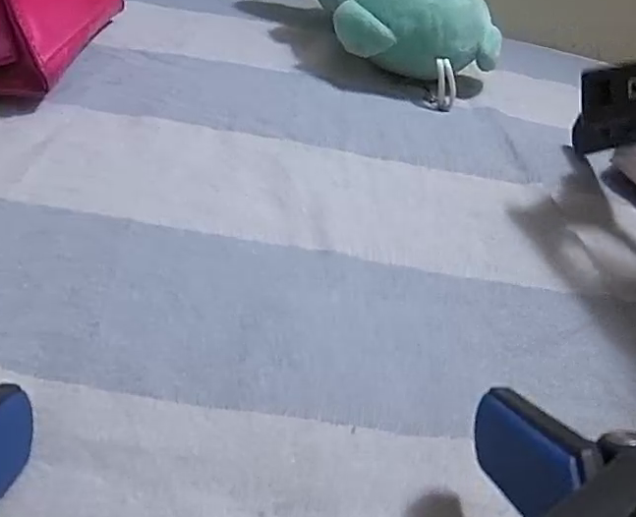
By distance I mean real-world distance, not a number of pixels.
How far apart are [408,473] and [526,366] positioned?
0.054 metres

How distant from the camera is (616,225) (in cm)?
26.9

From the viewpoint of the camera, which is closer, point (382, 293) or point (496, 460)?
point (496, 460)

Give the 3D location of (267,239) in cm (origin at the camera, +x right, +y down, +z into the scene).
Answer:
(-1.5, -0.6, 21.9)

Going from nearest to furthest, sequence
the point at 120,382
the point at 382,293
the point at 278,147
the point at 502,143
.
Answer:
the point at 120,382
the point at 382,293
the point at 278,147
the point at 502,143

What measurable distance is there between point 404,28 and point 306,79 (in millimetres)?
47

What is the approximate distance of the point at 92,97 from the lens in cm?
26.4

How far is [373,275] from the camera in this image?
0.708 feet

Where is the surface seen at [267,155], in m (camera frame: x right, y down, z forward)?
(-0.017, -0.035, 0.255)

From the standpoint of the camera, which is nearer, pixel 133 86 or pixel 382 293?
pixel 382 293

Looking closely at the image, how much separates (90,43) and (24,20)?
0.241 ft

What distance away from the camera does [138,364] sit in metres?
0.171

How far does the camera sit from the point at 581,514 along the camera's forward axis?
0.264 ft

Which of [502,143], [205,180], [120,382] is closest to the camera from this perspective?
[120,382]

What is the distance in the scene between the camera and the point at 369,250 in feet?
0.736

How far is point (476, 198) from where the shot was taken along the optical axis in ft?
0.858

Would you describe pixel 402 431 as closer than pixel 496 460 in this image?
No

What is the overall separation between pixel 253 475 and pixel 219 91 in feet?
0.573

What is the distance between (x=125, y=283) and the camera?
0.628ft

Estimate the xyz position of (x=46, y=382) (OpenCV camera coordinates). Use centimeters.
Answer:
(-6.1, 2.9, 16.0)

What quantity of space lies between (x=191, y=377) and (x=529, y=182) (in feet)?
0.546

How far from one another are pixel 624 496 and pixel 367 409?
3.78 inches

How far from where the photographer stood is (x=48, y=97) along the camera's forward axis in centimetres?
25.7
